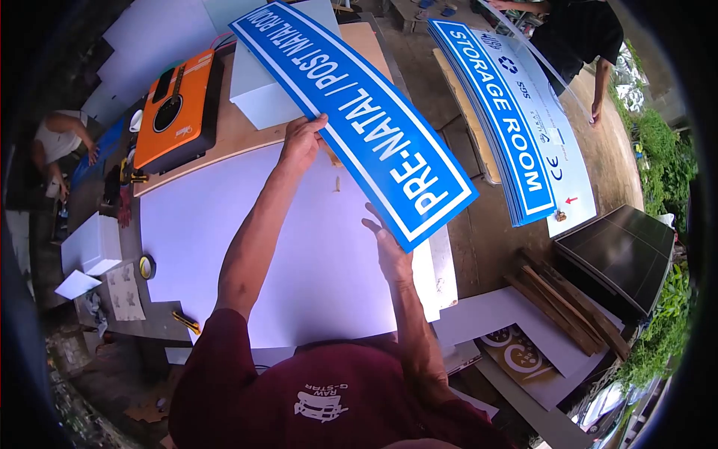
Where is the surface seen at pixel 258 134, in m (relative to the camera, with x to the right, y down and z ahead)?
(-0.295, -0.301, 0.626)

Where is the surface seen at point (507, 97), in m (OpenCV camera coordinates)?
(0.567, -0.493, 0.595)

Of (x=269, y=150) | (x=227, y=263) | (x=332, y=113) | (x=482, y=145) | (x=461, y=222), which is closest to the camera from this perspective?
(x=227, y=263)

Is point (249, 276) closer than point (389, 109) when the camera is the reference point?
Yes

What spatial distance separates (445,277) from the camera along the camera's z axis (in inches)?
24.71

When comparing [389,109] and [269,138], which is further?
[269,138]

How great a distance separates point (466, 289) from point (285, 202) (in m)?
1.337

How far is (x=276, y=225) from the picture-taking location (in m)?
0.377

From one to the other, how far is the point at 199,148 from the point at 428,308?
0.850 metres

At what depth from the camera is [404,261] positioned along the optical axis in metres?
0.397

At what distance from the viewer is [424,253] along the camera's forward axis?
2.004ft

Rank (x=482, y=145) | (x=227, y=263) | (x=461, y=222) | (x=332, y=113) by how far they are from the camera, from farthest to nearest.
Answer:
(x=461, y=222) > (x=482, y=145) > (x=332, y=113) > (x=227, y=263)

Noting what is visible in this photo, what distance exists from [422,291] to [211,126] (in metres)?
0.819

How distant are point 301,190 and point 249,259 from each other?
0.317 metres

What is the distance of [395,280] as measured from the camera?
1.353 feet

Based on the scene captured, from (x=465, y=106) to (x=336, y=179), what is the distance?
527 millimetres

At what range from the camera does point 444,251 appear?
62.0 cm

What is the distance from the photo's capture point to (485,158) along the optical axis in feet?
2.072

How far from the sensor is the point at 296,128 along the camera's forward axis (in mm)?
366

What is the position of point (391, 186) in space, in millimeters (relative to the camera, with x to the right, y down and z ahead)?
(69, -82, 407)

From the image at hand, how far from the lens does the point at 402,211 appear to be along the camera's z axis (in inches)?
15.96

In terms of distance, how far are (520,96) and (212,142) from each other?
3.956ft

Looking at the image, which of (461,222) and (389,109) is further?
(461,222)
